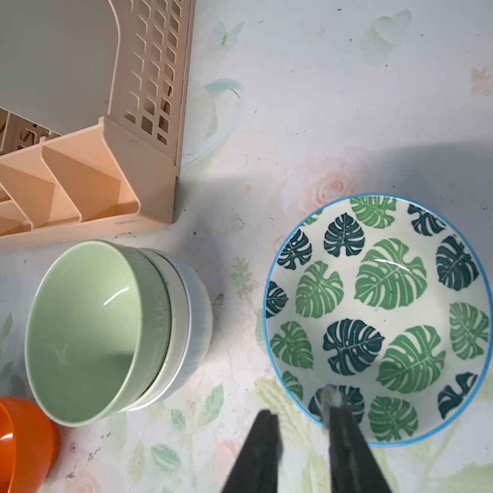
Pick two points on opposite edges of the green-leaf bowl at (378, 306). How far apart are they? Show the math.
Real span: about 12.3 cm
Edges: (269, 273), (488, 362)
Span in the image = sqrt((488 - 269)^2 + (362 - 273)^2) = 236 px
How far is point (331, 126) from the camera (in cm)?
31.1
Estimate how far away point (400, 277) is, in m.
0.221
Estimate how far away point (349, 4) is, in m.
0.336
